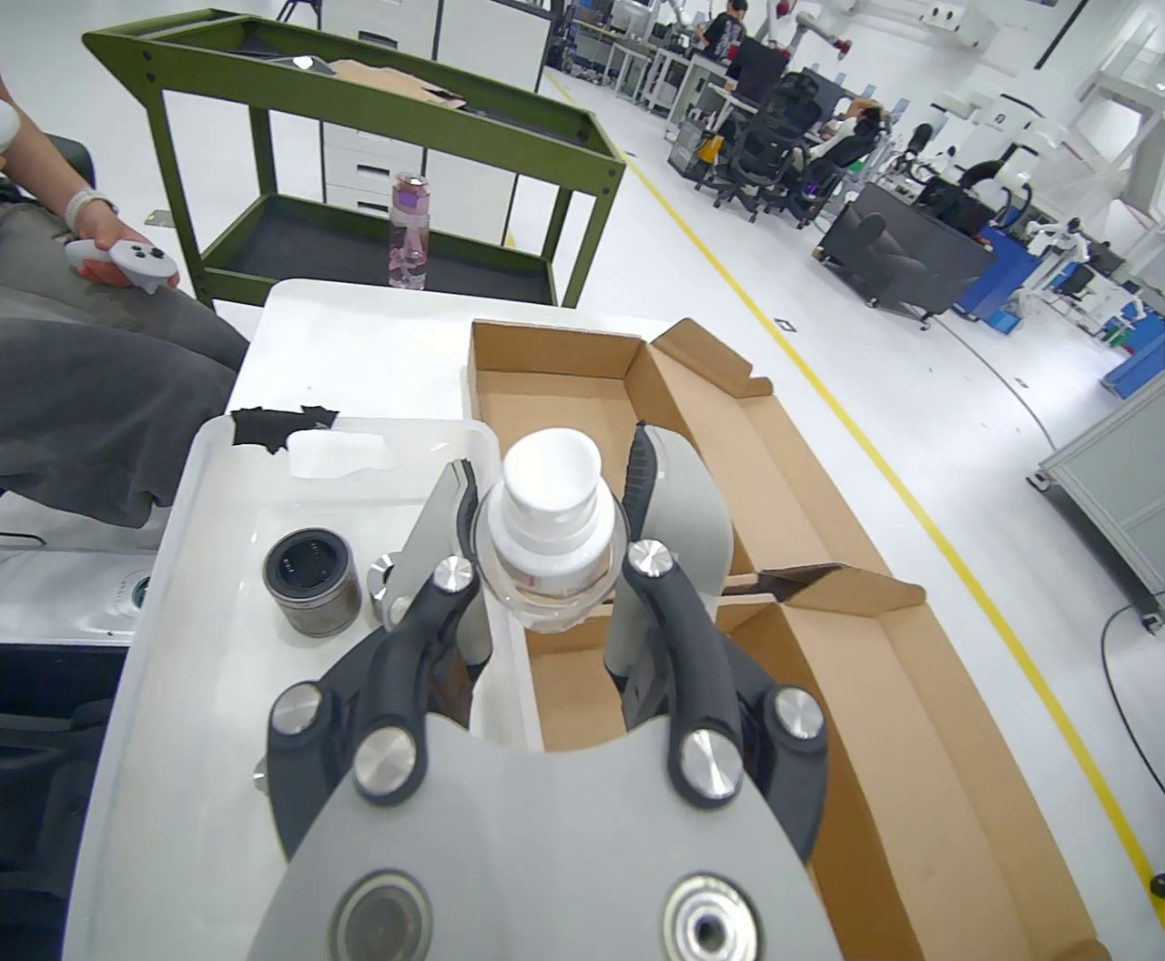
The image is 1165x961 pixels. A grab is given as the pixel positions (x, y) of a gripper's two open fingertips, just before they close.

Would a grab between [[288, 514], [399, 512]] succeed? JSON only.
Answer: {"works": false, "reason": "misses"}

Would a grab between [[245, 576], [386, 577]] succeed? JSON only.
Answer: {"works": true}

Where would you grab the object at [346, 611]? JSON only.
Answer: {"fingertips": [[257, 607], [369, 559]]}

